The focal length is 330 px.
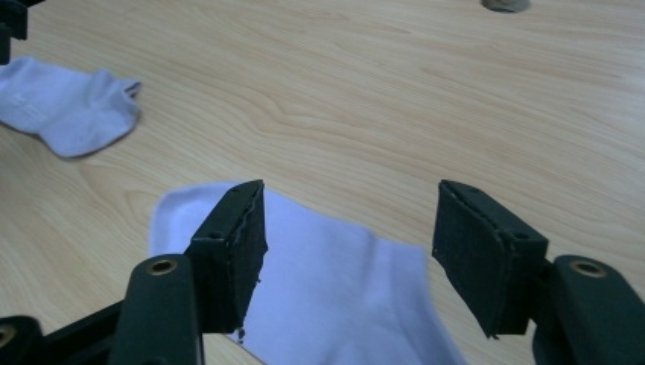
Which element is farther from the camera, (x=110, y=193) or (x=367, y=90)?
(x=367, y=90)

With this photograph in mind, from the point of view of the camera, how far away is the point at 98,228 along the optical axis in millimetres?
206

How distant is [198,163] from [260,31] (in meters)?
0.190

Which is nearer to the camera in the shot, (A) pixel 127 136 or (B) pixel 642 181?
(B) pixel 642 181

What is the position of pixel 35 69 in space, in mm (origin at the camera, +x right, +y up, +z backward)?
(-274, 108, -314)

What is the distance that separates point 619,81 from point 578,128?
7.3 cm

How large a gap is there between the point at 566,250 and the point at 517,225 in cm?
13.4

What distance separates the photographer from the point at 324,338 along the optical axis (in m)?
0.152

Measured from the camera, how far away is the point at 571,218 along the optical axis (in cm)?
18.4

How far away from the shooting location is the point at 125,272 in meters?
0.185

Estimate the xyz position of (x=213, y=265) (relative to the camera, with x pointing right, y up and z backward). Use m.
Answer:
(-0.023, -0.018, -0.070)

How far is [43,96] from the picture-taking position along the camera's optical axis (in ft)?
0.962

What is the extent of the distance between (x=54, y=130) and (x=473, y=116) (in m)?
0.326

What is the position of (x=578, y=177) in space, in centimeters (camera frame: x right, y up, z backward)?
(15.8, 0.3, -20.2)

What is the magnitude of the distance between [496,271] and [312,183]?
151 mm

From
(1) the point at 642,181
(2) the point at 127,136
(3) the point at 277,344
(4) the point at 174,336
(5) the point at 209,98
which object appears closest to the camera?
(4) the point at 174,336

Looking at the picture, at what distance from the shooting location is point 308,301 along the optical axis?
0.536 feet

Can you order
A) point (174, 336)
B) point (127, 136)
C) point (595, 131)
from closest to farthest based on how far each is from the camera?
point (174, 336) → point (595, 131) → point (127, 136)

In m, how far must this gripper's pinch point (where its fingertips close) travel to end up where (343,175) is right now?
0.105

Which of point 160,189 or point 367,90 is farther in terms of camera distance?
point 367,90

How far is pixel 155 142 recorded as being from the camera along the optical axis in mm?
253

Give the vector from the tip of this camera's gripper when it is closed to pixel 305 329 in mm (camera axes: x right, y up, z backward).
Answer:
(-17, -63, -43)

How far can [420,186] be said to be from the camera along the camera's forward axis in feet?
0.678

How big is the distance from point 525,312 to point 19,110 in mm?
383

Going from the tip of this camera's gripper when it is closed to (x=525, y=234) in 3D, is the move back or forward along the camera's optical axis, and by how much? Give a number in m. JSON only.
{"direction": "back", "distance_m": 0.043}

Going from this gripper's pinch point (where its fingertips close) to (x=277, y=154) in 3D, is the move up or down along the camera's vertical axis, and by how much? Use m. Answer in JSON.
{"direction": "up", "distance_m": 0.026}

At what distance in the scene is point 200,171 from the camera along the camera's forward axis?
23.0cm
